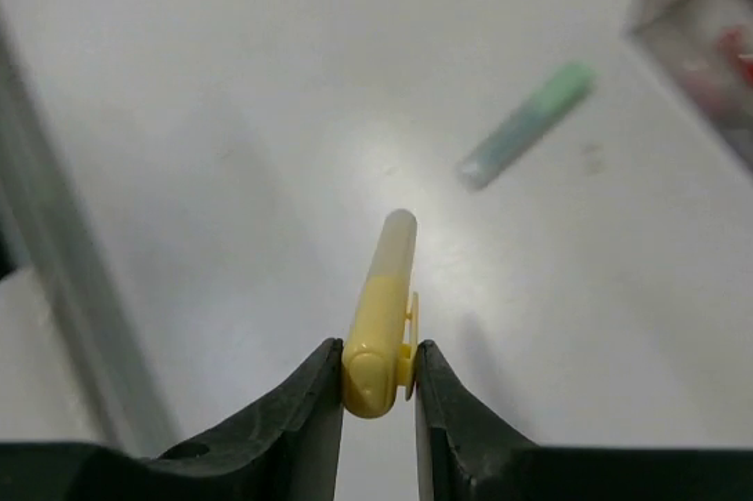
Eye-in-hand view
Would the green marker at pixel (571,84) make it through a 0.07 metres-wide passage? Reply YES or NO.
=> YES
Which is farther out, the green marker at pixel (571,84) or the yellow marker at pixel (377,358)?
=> the green marker
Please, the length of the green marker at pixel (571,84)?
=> 0.13 metres
